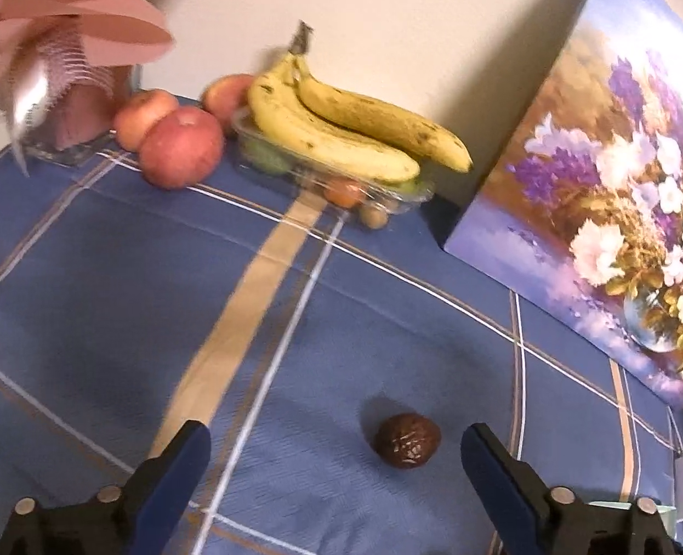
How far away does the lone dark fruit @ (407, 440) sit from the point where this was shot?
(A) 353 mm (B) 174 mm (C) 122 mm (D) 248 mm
(B) 174 mm
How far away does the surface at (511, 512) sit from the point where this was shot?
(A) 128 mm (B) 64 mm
(B) 64 mm
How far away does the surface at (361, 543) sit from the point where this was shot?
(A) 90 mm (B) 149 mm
(B) 149 mm
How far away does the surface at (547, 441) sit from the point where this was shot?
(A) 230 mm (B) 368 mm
(A) 230 mm
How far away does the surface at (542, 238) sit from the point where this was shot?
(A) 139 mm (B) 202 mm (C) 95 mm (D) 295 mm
(D) 295 mm
